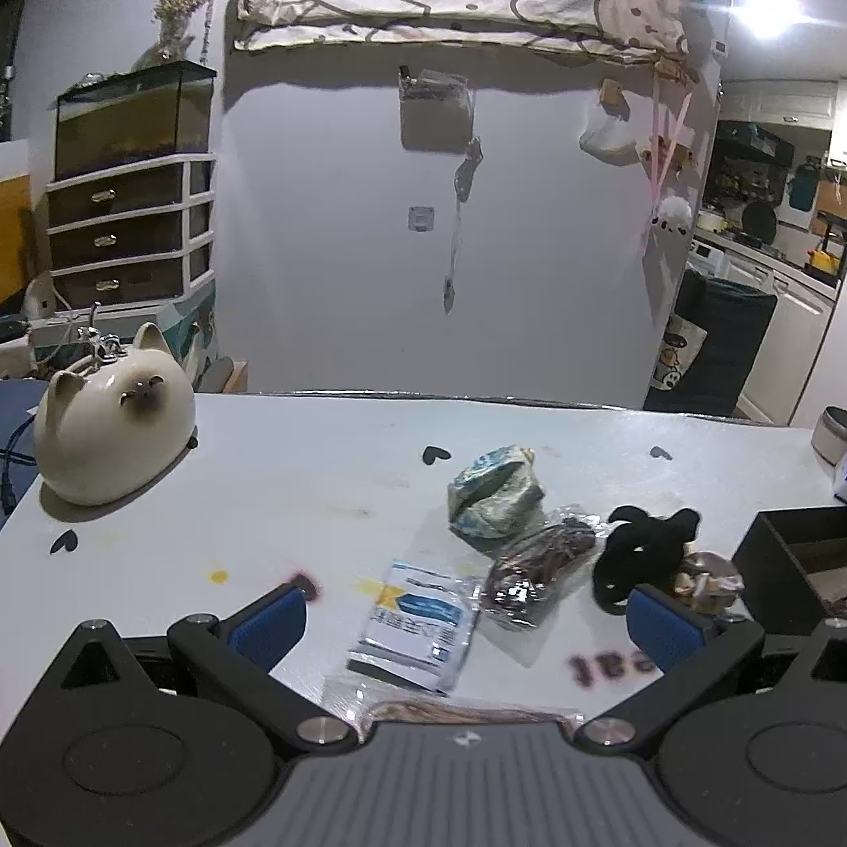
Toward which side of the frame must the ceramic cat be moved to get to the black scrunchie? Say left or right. Right
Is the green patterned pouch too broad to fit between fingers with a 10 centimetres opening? No
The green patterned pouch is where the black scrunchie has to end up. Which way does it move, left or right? Left
